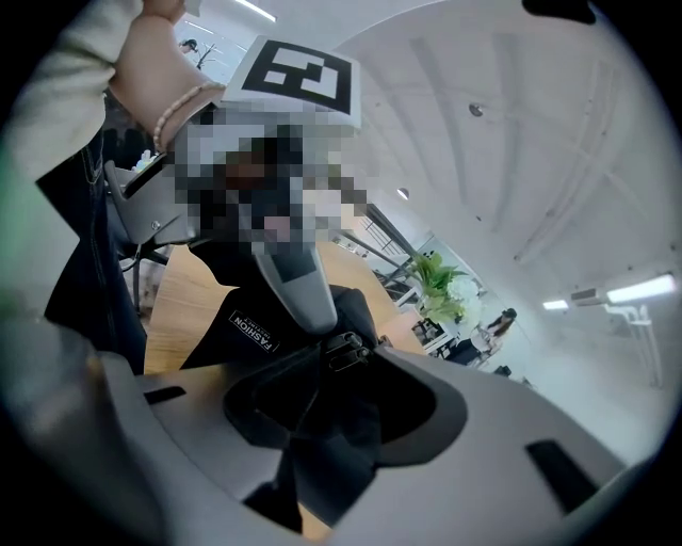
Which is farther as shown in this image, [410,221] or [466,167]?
[410,221]

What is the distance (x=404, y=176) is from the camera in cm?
520.5

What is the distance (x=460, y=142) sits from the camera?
95.94 inches

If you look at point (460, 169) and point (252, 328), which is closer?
point (252, 328)

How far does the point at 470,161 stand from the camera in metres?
2.662

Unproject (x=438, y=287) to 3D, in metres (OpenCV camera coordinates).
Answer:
(0.238, 0.043, 0.363)

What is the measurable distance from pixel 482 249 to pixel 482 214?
109.6 cm

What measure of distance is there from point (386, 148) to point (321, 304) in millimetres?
6241

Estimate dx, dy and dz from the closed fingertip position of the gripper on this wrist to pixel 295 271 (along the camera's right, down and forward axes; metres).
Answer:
(-0.022, -0.052, -0.009)

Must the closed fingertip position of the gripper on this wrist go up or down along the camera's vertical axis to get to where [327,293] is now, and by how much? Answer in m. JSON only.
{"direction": "up", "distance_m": 0.037}

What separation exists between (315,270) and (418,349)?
63.4cm

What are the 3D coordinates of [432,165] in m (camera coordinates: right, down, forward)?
(2.718, -3.166, 4.009)

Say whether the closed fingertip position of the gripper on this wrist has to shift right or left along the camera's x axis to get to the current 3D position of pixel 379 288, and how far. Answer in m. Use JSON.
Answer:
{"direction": "right", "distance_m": 0.185}

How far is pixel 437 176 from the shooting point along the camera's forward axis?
4.255 metres

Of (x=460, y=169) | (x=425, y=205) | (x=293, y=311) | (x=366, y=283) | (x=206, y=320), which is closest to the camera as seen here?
(x=293, y=311)

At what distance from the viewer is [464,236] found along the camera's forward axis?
4616 millimetres

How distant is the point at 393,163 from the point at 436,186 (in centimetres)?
169.7

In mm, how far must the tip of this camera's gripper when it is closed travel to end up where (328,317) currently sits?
21

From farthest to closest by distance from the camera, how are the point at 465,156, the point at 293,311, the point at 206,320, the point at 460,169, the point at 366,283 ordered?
the point at 460,169 > the point at 465,156 > the point at 366,283 > the point at 206,320 > the point at 293,311

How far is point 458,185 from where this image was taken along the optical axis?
375.0 centimetres

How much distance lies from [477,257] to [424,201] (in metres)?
2.719

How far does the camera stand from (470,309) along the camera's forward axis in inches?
11.58

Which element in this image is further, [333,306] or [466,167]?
[466,167]

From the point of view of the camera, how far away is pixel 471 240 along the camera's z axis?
14.567 feet

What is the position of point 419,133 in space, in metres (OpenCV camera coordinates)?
(1.989, -3.531, 3.187)

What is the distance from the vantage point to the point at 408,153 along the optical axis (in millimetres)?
4280

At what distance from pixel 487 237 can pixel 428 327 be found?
3.631 meters
